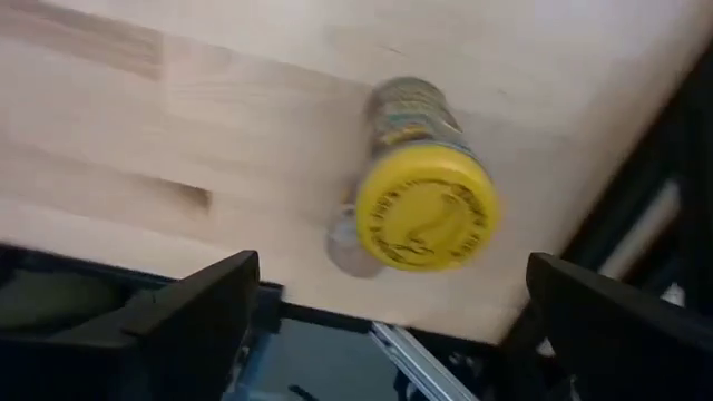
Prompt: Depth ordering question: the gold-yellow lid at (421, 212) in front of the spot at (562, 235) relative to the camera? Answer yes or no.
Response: yes

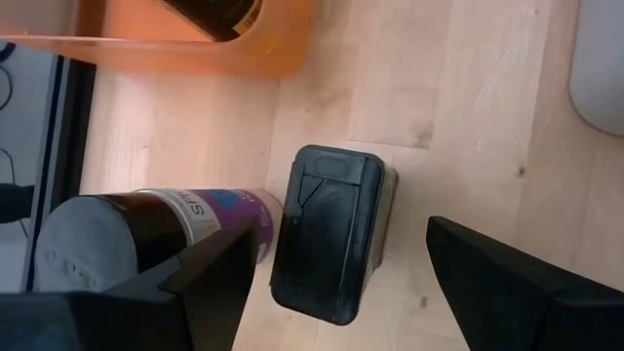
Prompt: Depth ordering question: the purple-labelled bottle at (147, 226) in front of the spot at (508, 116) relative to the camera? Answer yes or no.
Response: yes

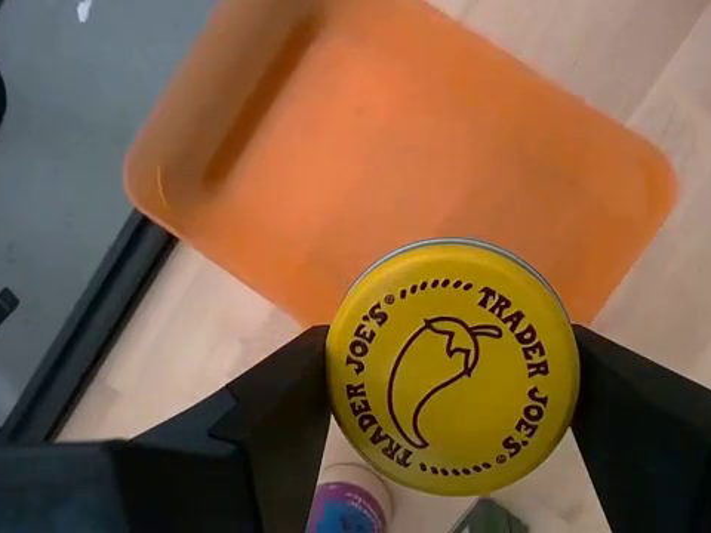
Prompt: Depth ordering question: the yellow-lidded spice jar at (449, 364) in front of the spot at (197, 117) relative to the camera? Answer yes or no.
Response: yes

